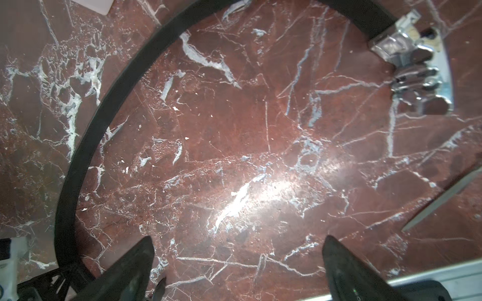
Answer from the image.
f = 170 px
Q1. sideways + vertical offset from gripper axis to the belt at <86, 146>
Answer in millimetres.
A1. left 246 and down 32

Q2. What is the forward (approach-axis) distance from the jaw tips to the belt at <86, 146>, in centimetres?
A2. 18.3

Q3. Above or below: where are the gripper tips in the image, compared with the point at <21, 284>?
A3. above

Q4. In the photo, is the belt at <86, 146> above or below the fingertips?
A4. above

